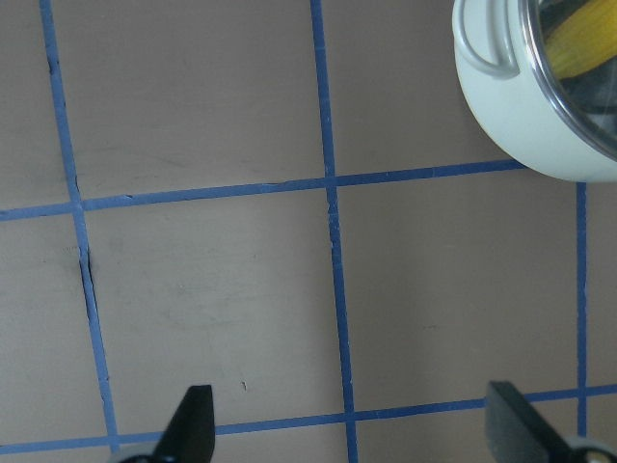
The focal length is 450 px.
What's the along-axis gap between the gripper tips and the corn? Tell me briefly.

Roughly 19.0 cm.

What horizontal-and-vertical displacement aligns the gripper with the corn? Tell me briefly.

Go 19.1 cm right and 18.1 cm up.

